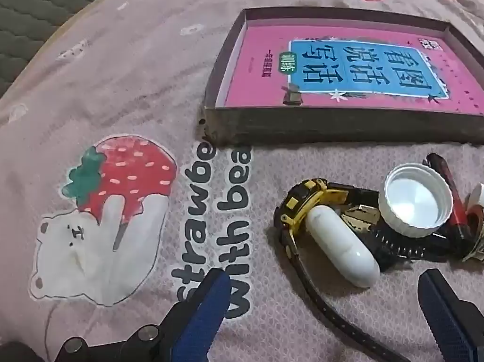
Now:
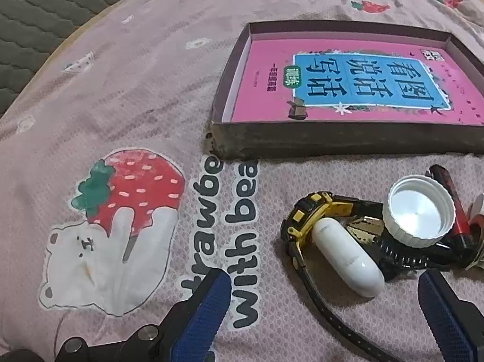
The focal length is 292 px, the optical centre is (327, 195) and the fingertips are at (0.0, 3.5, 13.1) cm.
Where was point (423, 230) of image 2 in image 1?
[419, 220]
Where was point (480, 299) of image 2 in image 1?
[477, 291]
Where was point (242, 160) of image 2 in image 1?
[234, 146]
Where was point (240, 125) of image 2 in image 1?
[234, 110]
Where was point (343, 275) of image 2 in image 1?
[337, 264]
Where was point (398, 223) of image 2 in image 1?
[395, 211]
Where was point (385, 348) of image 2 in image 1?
[380, 340]
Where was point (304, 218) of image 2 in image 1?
[297, 206]
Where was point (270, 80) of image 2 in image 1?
[265, 66]
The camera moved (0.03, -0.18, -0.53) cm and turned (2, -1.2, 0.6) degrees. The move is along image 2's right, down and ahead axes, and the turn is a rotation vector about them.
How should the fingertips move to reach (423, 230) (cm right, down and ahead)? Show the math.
Same point in image 1: (419, 220)
Lens distortion: small
With the camera's turn undone = (419, 220) rotated by (-2, 1.2, -0.6) degrees = (426, 230)
Parallax in x = 426 - 423 = 3 px, too small to triangulate
Estimated depth ≈ 19.0 cm
Right of the camera ≈ 6.5 cm
Down from the camera ≈ 2.4 cm
From the fingertips = (right, down, depth) - fingertips = (6.5, 2.4, 19.0) - (0.0, 3.5, 13.1) = (6.5, -1.1, 5.9) cm
Is that point where the fingertips would close? no
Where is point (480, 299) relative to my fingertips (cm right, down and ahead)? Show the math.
Same point in image 1: (477, 291)
Lens distortion: too large to triangulate
Estimated depth ≈ 18.4 cm
Right of the camera ≈ 11.3 cm
Down from the camera ≈ 7.6 cm
From the fingertips = (right, down, depth) - fingertips = (11.3, 7.6, 18.4) - (0.0, 3.5, 13.1) = (11.3, 4.1, 5.3) cm
Is that point where the fingertips would close? no
